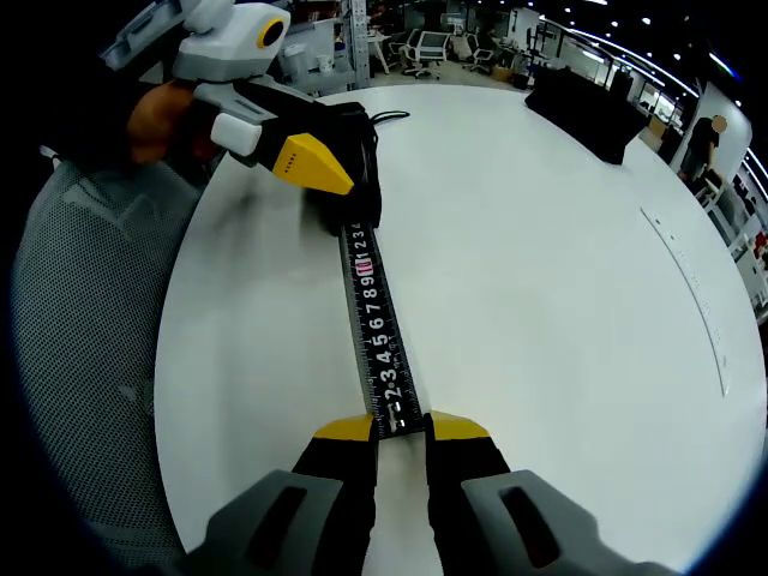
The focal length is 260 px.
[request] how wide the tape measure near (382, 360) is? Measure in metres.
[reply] 0.024
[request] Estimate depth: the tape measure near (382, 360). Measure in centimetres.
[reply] 12.6
